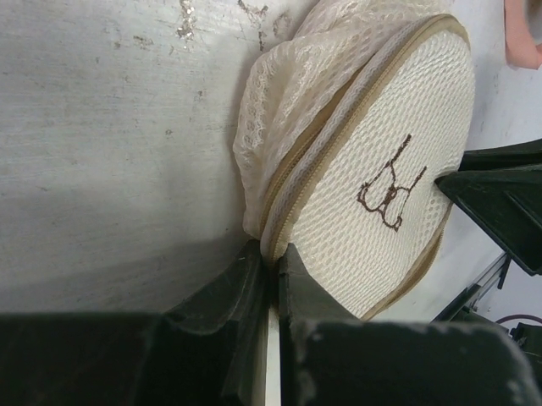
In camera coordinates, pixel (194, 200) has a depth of 12.5 centimeters.
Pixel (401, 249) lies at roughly 19.8 centimeters from the camera.
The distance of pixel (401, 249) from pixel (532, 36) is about 28.8 centimeters.
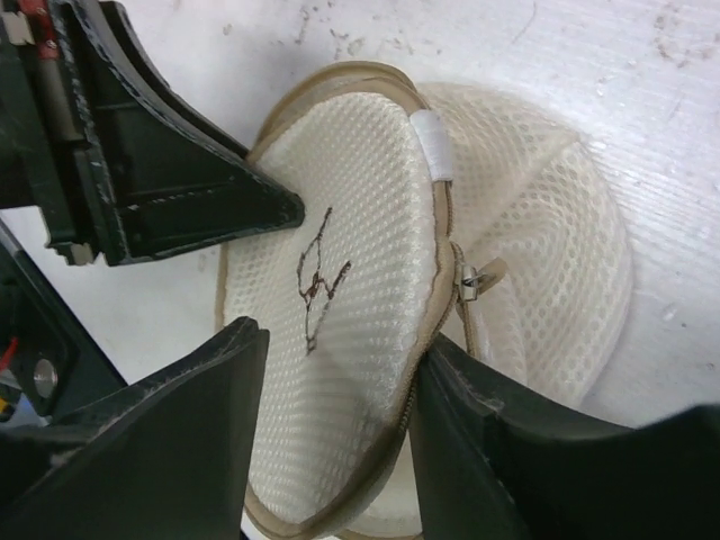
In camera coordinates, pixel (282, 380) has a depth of 18.3 centimeters.
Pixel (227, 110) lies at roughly 29.3 centimeters from the camera.
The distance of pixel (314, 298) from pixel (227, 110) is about 16.6 centimeters.
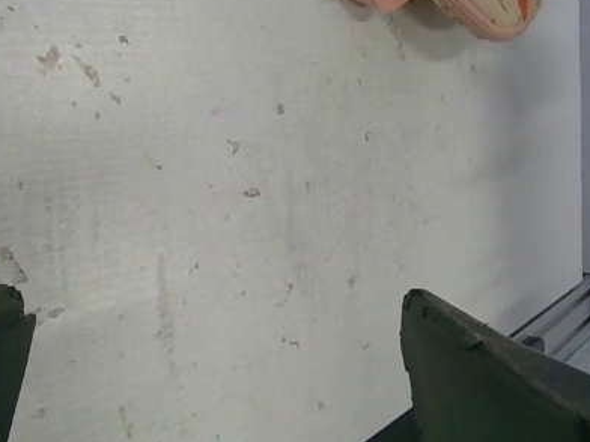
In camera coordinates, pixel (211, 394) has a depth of 28.2 centimeters.
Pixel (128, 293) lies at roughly 24.5 centimeters from the camera.
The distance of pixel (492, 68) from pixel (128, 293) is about 36.7 centimeters.
